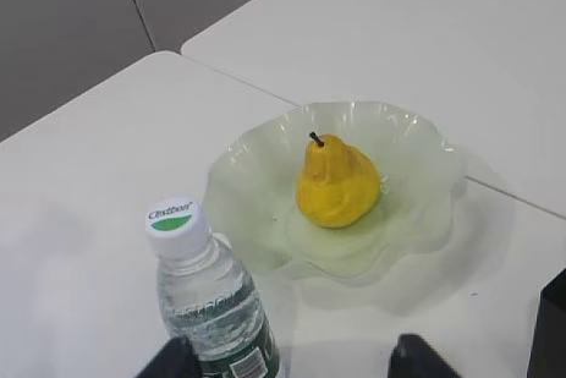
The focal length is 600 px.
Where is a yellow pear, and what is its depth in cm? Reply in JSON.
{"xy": [339, 180], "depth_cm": 49.1}
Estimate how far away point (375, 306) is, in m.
0.47
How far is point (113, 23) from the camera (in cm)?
128.6
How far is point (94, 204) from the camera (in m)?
0.63
